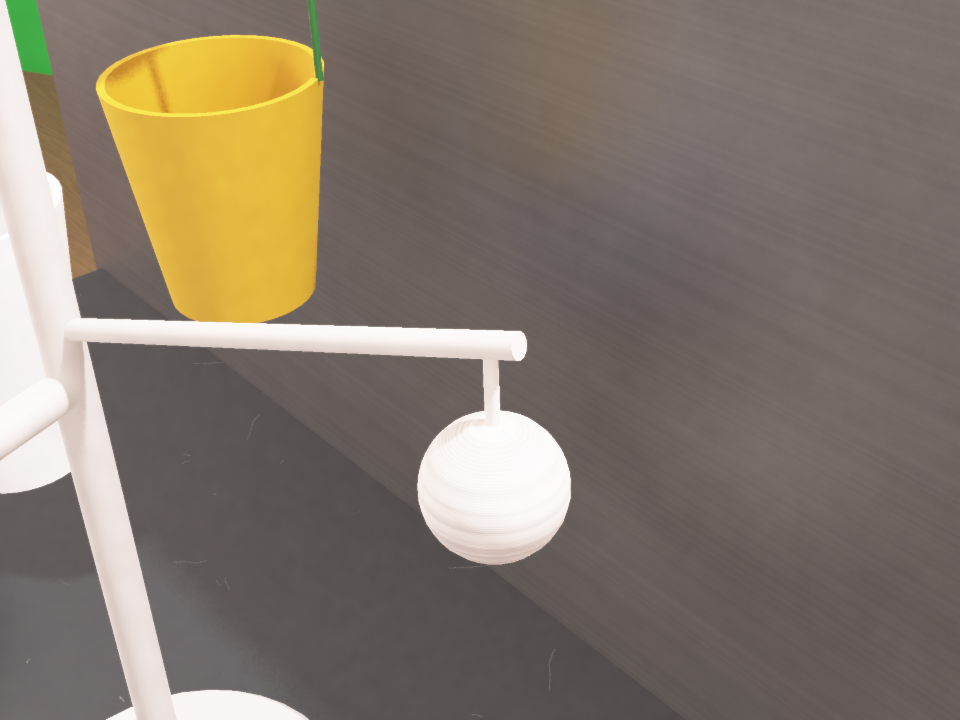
Prompt: What's the spatial distance between the cup at (224, 169) and the ball at (494, 488)?
Response: 21 cm.

Prompt: I want to know how far the point at (262, 326) is from the camera.
Response: 35 cm.

Prompt: Taking the ball at (494, 488) as the closer one, how much farther is the point at (190, 700)?
Response: 26 cm.

